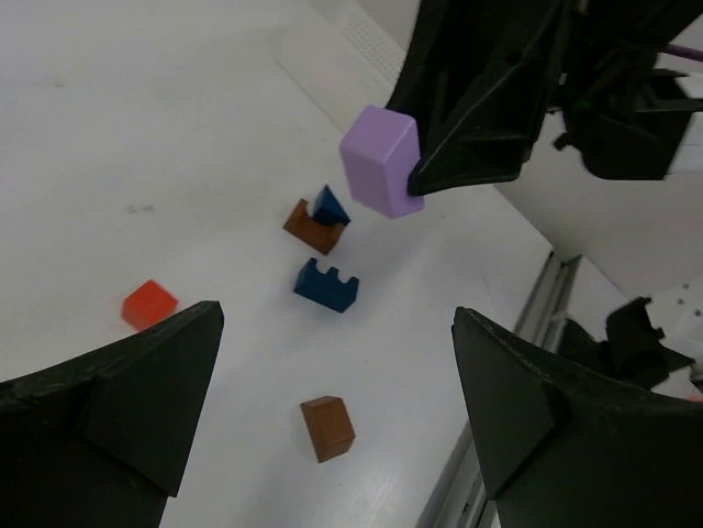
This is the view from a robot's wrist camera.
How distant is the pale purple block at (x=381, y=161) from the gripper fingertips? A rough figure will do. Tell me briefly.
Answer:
Roughly 75 millimeters.
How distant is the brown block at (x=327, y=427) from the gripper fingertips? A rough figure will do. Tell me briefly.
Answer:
Roughly 243 millimeters.
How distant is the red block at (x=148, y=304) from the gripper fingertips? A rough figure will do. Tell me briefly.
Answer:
Roughly 240 millimeters.
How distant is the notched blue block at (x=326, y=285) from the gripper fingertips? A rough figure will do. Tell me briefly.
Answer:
Roughly 285 millimeters.
